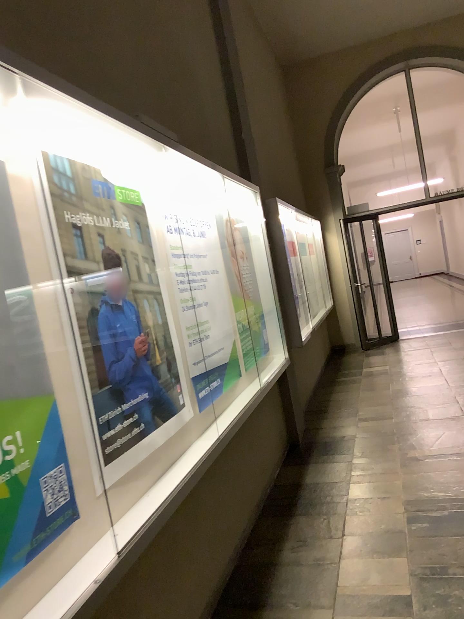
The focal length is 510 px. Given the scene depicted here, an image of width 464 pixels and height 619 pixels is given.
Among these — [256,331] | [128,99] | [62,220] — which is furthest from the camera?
[256,331]

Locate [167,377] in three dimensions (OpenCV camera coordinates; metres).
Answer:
(-0.28, 0.33, 2.27)

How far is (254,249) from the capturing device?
4.00 metres

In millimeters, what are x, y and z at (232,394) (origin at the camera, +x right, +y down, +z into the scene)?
(7, 538, 3020)

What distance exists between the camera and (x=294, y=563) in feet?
8.67

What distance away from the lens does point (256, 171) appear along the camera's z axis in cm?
462

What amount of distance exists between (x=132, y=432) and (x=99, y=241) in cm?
71

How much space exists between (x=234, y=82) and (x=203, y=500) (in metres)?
3.42

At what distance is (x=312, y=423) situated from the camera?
4852 millimetres

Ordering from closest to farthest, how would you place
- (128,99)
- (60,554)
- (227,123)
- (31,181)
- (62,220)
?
(60,554), (31,181), (62,220), (128,99), (227,123)

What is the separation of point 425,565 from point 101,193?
2.23 m

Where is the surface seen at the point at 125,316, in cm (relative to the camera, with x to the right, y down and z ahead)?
(-41, 5, 198)

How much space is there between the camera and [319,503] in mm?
3256

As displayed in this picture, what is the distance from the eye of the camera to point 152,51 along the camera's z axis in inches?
112

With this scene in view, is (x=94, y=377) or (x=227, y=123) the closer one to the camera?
(x=94, y=377)

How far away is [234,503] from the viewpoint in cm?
294

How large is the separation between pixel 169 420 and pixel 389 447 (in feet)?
7.84

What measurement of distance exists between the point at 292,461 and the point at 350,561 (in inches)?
58.8

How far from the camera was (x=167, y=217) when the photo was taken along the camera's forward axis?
2553 millimetres

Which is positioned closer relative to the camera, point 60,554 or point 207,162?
point 60,554

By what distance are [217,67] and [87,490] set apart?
363 cm

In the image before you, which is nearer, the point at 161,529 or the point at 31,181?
the point at 31,181

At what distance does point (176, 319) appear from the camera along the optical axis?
2.45 metres
